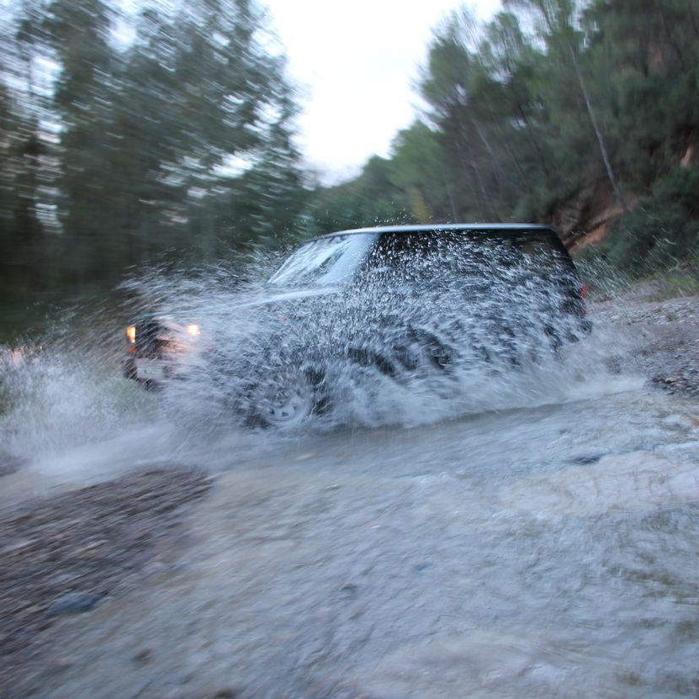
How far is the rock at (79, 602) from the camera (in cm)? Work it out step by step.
Opposite edges: (48, 607), (101, 599)
Actual size ≈ 18.8 cm
Size in pixels = √((101 − 48)² + (607 − 599)²) = 54 px
Focal length ≈ 640 px
Distance = focal length × actual size ÷ size in pixels = 640 × 18.8 ÷ 54 = 222.8 cm
